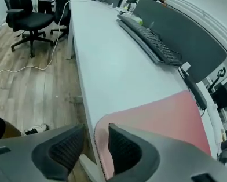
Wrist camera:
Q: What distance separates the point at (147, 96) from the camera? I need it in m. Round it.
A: 0.19 m
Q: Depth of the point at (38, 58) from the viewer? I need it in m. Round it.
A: 0.88 m
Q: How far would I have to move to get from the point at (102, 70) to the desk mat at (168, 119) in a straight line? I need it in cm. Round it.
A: 18 cm
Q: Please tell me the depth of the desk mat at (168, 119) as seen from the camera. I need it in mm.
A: 189 mm
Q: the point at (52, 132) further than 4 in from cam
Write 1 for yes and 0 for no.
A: 0
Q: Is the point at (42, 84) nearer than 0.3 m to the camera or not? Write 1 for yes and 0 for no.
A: 0
